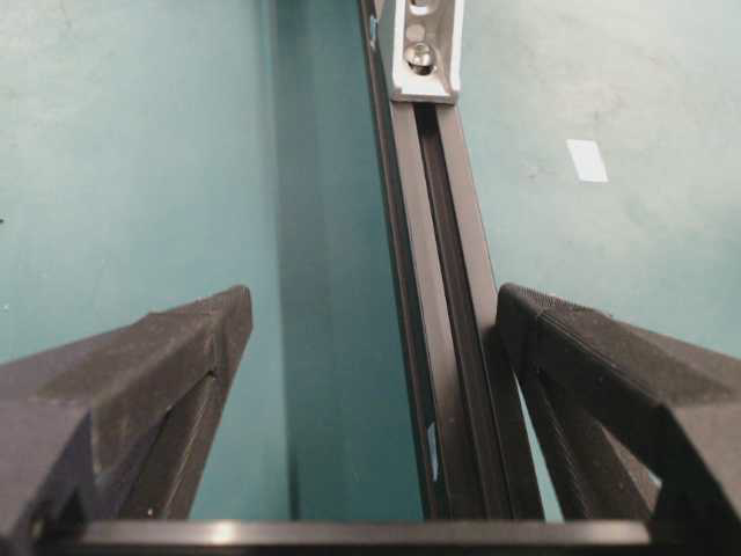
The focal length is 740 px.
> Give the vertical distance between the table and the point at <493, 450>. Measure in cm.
4 centimeters
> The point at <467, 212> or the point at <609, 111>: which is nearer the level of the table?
the point at <609, 111>
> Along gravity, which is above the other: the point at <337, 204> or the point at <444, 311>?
the point at <444, 311>
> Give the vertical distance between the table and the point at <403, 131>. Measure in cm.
4 centimeters
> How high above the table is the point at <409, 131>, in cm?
4 centimeters
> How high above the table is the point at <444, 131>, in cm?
4 centimeters
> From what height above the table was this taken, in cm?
17 centimeters
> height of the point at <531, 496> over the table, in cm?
4 centimeters
